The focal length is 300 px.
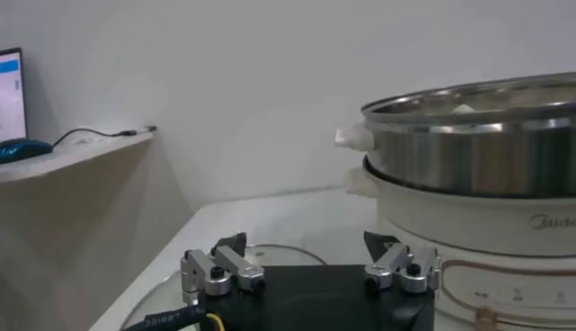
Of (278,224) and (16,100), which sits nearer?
(278,224)

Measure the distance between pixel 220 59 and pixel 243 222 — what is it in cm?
37.1

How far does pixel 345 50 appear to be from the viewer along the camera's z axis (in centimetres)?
64.2

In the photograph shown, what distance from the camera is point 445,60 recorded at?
62.8 cm

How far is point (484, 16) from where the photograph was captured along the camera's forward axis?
1.956ft

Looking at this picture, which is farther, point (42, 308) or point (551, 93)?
point (42, 308)

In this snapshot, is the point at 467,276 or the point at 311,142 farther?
the point at 311,142

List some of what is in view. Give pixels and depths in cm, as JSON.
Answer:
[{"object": "pot wall", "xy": [477, 152], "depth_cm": 23.2}]

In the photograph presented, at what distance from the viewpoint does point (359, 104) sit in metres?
0.67

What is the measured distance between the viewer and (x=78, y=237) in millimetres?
840

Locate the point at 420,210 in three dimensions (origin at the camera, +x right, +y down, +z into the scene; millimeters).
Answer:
(125, 41, 283)

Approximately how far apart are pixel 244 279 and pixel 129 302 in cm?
36.4

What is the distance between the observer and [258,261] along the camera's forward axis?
459mm

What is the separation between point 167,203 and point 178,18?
455mm

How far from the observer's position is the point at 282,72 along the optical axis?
669 millimetres

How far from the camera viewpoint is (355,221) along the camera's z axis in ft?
1.81

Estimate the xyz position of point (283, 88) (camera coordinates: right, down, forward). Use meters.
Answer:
(-0.018, -0.183, 0.678)

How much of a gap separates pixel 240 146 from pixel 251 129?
0.161ft
